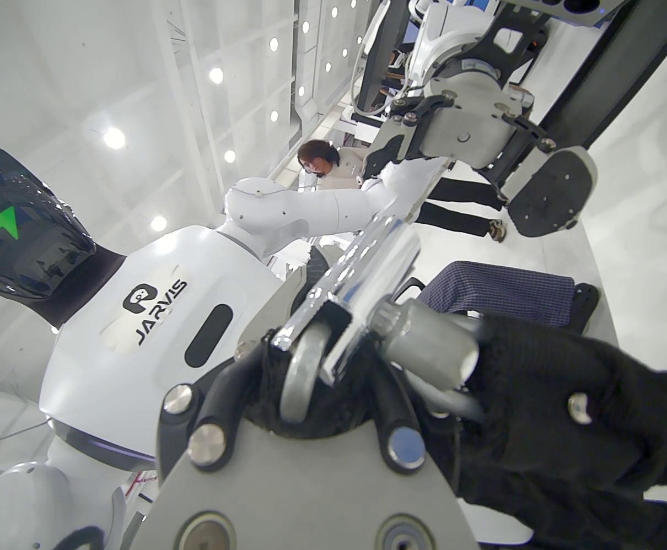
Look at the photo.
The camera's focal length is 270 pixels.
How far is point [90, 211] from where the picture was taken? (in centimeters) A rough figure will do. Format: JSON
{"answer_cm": 315}
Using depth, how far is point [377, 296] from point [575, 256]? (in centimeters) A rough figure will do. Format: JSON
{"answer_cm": 162}
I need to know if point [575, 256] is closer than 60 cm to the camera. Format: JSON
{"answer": false}
